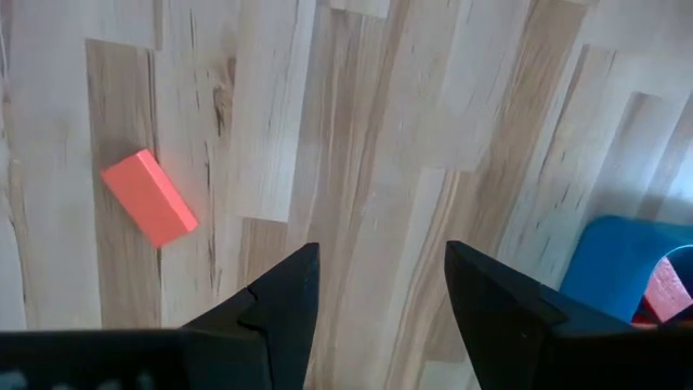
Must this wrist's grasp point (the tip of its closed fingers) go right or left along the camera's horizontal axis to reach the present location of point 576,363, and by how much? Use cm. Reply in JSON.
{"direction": "right", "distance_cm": 2.3}

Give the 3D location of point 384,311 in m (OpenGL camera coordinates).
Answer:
(0.026, -0.095, -0.289)

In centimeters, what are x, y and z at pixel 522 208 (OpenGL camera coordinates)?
(12.9, -1.0, -26.8)

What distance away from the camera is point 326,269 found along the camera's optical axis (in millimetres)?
271

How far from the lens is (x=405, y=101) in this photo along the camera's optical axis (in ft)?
0.77

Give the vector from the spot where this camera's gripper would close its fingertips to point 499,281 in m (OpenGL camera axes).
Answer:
(0.022, 0.000, 0.032)

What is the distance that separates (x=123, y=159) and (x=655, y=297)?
41.2cm

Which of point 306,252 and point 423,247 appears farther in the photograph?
point 423,247

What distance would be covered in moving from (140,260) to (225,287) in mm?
64

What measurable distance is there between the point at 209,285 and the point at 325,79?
0.18 meters

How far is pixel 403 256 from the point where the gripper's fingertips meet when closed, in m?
0.17

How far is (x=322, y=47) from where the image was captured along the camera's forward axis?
219 mm

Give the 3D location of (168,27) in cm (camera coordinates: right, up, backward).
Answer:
(-11.1, 10.1, -20.9)

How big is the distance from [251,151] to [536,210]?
0.708ft

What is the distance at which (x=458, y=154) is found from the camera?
0.817ft

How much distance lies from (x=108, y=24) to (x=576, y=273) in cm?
36.7

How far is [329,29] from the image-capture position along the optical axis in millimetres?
216

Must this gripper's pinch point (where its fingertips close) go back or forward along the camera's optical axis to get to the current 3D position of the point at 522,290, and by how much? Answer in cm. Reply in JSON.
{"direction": "back", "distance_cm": 3.7}

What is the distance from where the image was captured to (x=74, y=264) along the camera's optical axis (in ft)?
0.83

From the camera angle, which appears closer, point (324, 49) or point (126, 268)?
point (324, 49)

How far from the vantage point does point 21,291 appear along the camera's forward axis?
0.26m

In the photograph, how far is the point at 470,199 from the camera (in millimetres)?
262

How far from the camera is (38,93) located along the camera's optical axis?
0.21 m

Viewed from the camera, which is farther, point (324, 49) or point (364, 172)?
point (364, 172)

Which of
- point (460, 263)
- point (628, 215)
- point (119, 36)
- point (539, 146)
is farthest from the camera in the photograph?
point (628, 215)

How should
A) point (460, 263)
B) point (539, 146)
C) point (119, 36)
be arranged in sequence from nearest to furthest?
point (460, 263), point (119, 36), point (539, 146)

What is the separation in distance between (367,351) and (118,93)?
26.7cm
